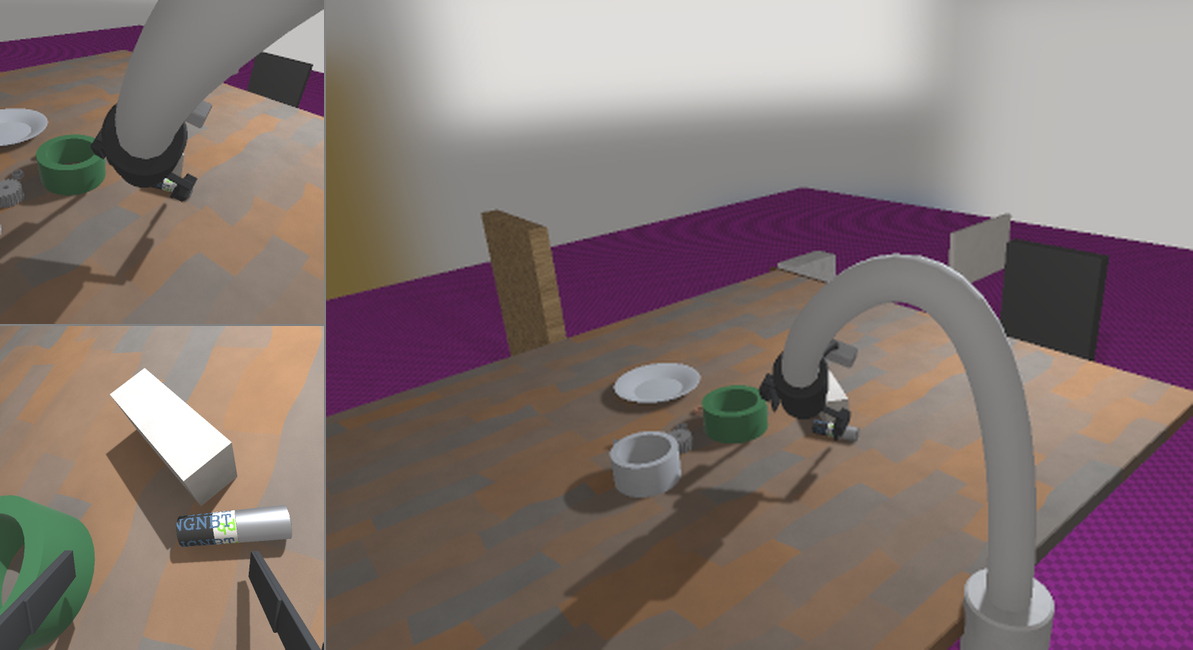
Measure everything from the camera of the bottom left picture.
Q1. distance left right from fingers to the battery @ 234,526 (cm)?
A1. 4.3 right

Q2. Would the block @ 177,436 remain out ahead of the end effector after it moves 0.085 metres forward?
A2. no

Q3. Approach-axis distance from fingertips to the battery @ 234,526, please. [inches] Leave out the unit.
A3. 0.5

